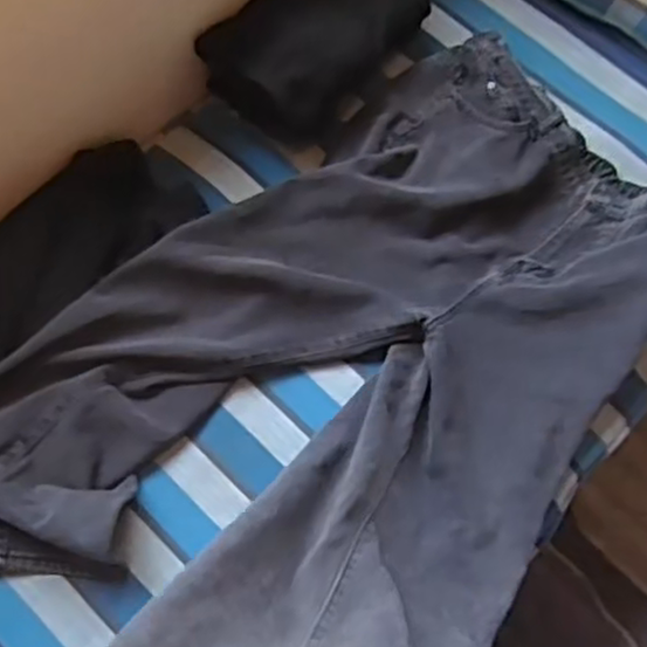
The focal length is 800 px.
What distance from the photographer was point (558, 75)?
1.106m

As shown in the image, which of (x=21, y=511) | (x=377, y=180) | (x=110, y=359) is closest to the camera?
(x=21, y=511)

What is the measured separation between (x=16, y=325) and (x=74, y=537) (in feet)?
0.761

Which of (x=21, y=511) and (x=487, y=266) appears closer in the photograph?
(x=21, y=511)

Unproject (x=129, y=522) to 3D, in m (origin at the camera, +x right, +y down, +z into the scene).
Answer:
(-0.203, 0.209, 0.814)

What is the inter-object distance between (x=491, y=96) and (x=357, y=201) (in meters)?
0.233

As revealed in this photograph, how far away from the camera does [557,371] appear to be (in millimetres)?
917

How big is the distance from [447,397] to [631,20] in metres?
0.535

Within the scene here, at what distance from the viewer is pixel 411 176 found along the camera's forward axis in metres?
0.990

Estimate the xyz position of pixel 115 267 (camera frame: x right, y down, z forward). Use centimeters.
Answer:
(-22.8, -5.9, 86.5)

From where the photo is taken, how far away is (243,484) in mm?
842

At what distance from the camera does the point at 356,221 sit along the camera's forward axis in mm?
926

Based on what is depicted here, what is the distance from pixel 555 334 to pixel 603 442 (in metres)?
0.135

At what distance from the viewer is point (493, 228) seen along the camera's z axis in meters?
0.974

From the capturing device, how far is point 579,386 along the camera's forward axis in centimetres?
91.2

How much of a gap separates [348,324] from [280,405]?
4.66 inches

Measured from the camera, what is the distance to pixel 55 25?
0.935m

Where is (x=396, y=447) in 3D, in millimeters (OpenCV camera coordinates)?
(71, 127, 807)

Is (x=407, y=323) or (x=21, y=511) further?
(x=407, y=323)

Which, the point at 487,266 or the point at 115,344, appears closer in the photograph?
the point at 115,344

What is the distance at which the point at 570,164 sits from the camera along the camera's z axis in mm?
1008

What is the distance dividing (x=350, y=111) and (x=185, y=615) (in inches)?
27.07

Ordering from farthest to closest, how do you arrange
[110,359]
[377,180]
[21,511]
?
[377,180], [110,359], [21,511]
